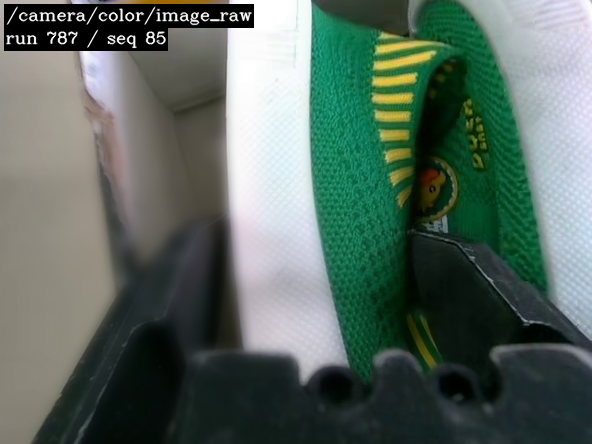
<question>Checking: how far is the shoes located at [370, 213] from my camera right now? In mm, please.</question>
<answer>That's 92 millimeters.</answer>
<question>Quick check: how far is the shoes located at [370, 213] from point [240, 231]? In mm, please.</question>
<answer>Just about 33 millimeters.</answer>
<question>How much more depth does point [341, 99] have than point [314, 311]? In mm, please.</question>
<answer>Point [341, 99] is 20 millimeters farther back.</answer>
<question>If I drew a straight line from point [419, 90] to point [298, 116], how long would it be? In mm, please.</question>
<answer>38 millimeters</answer>
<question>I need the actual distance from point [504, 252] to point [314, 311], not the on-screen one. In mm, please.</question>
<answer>That's roughly 48 millimeters.</answer>
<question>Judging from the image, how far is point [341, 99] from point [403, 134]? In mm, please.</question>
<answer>Estimated: 20 millimeters.</answer>
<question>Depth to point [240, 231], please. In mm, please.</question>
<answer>83 millimeters from the camera.</answer>
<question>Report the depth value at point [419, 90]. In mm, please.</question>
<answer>I'd say 104 millimeters.</answer>
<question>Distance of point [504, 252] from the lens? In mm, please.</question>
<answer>Estimated at 86 millimeters.</answer>
